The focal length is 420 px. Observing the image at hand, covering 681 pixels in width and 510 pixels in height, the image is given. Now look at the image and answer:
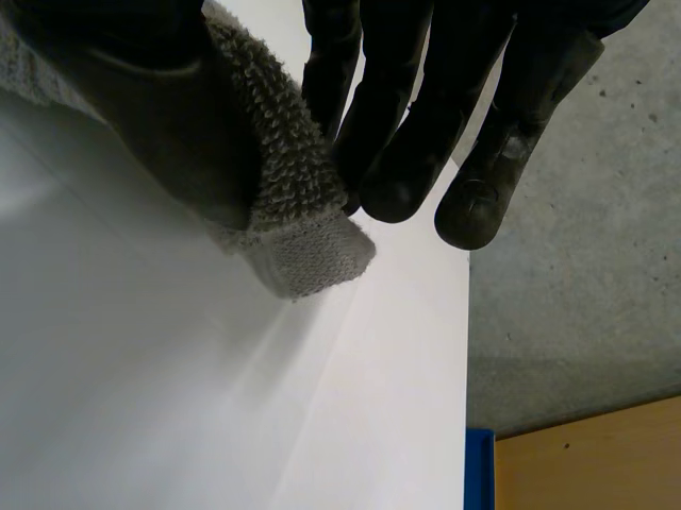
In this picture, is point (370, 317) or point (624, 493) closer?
point (370, 317)

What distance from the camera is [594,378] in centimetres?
78.0

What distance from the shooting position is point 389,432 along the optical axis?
244 mm

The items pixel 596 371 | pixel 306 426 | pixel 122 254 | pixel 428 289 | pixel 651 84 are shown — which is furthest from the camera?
pixel 596 371

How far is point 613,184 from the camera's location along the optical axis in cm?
60.4

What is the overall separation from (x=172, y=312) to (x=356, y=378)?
11.7 centimetres

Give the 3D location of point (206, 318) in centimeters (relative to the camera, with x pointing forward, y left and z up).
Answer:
(17.0, 5.3, -2.7)

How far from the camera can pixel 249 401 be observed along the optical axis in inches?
6.83

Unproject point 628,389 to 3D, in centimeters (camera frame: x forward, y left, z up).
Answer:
(76.5, -53.7, -25.5)

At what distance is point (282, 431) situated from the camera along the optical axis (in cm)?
18.2

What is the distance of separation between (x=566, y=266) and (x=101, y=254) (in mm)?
716

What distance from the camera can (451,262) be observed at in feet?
1.371

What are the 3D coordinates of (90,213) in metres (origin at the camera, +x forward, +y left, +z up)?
(0.146, 0.086, 0.013)

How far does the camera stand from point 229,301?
18.2 centimetres

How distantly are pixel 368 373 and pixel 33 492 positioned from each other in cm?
16.7

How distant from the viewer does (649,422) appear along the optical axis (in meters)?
0.725

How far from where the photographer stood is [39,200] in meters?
0.134

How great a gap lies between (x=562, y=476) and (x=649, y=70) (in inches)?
26.86

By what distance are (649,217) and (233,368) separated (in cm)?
67.0

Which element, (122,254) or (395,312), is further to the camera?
(395,312)

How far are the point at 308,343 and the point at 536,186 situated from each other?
0.559m

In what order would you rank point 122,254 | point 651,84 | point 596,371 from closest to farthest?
1. point 122,254
2. point 651,84
3. point 596,371

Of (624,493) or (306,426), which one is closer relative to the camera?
(306,426)
